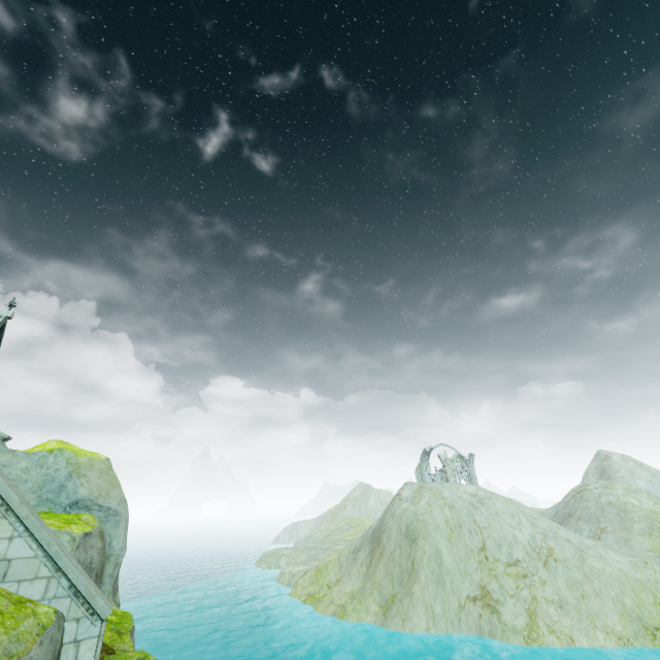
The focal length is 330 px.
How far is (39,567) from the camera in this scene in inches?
273

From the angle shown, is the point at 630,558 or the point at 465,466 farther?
the point at 465,466

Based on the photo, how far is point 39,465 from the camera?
10.4 metres

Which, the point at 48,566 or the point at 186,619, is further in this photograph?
the point at 186,619

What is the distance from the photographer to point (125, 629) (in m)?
9.22

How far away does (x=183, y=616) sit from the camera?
35.0 meters

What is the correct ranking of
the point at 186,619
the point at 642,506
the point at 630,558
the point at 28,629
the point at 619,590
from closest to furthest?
1. the point at 28,629
2. the point at 619,590
3. the point at 630,558
4. the point at 642,506
5. the point at 186,619

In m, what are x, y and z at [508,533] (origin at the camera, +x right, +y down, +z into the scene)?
(12.78, 14.55, 23.58)

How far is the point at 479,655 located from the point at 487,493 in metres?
10.5

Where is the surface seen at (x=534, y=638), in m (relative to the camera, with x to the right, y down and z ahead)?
(11.49, 17.33, 18.52)

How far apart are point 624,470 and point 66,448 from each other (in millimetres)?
83809

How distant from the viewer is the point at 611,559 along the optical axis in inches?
840

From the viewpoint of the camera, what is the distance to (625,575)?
795 inches

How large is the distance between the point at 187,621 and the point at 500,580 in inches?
1220

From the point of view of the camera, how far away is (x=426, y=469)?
56188mm

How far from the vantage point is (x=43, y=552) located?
705 centimetres

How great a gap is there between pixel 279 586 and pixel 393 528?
18290 mm

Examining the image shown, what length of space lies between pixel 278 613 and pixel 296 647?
745cm

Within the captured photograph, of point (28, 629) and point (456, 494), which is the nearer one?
point (28, 629)

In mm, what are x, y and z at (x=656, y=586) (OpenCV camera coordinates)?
(19318, 15167, 19531)

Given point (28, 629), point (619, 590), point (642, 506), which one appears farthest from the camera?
point (642, 506)

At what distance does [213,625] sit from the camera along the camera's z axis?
3169 cm

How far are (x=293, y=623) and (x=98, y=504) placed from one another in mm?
23922
